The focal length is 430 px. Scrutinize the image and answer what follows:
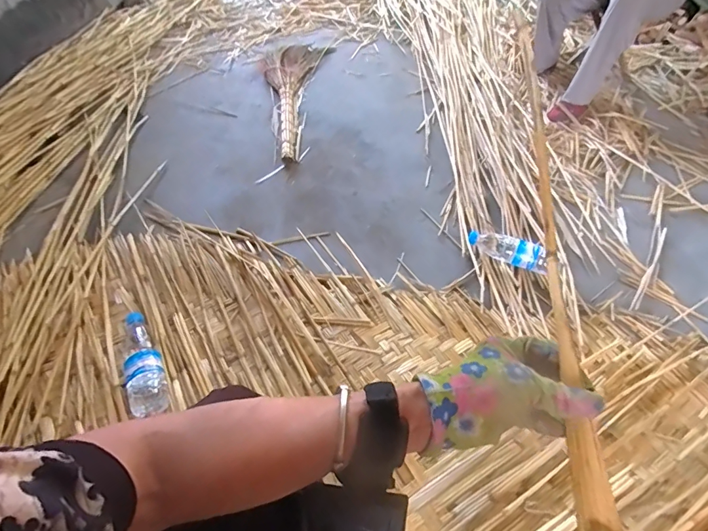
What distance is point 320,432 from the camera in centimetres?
28.8

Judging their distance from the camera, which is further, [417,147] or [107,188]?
[417,147]

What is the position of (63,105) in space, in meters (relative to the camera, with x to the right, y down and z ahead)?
(-0.940, -0.516, 1.394)

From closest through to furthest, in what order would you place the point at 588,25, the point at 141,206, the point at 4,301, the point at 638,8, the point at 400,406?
1. the point at 400,406
2. the point at 4,301
3. the point at 141,206
4. the point at 638,8
5. the point at 588,25

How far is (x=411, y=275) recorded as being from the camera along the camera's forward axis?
3.465ft

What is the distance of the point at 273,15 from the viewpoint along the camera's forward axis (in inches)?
79.61

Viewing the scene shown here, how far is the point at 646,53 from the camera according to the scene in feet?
6.001

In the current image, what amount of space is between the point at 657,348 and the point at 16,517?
1094 millimetres

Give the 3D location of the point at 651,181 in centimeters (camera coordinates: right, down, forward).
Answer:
(92.0, -25.8, 133.2)

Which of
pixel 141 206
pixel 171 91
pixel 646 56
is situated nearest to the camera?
pixel 141 206

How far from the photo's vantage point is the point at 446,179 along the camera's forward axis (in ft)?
4.265

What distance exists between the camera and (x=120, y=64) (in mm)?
1624

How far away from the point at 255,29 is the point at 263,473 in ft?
6.623

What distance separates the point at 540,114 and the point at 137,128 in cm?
138.9

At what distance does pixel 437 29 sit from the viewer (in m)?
1.864

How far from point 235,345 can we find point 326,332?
18.9 centimetres

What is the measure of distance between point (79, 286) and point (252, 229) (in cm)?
41.5

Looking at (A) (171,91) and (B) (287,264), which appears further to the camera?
(A) (171,91)

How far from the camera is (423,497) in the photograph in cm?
72.1

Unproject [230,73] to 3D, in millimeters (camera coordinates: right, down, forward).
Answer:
(-486, -754, 1697)

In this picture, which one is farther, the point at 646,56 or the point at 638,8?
the point at 646,56

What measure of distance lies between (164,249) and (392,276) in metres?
0.560

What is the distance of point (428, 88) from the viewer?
162.7cm
